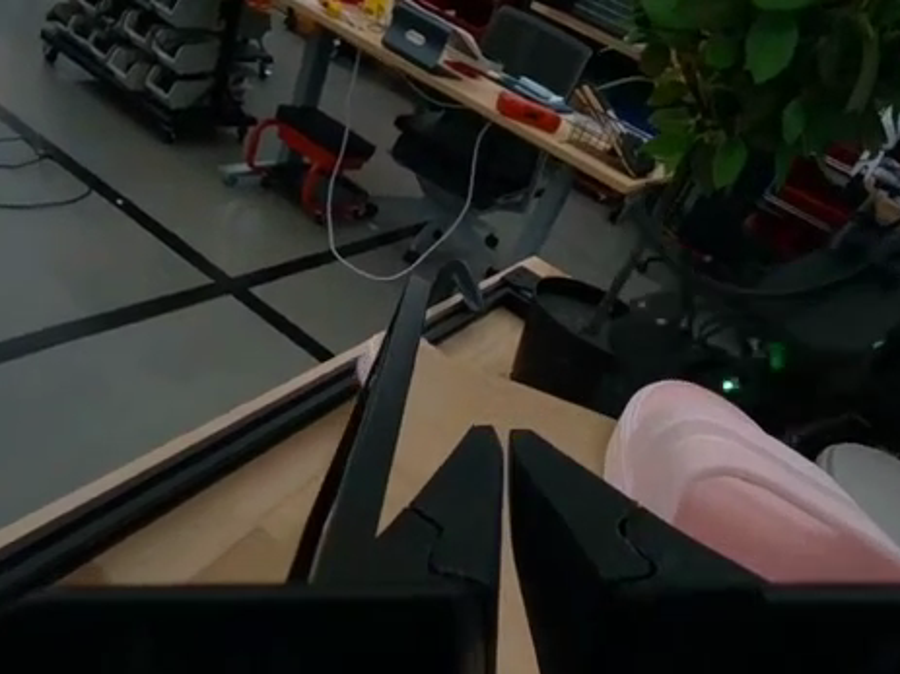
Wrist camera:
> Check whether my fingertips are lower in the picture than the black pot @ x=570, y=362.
yes
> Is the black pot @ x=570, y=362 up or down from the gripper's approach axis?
down
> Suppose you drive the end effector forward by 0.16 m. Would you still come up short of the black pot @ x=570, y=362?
yes
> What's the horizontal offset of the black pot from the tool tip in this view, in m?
0.079 m to the right
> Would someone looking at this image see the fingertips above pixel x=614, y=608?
yes
